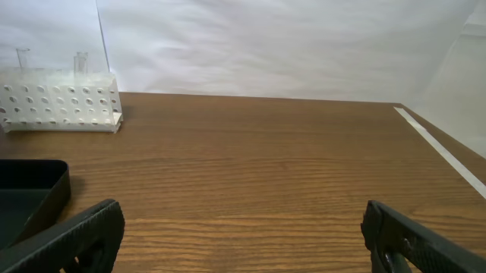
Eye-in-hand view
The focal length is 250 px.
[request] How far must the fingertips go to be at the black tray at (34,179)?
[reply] 338 millimetres
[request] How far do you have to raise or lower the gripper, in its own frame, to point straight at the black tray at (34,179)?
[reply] 119 millimetres down
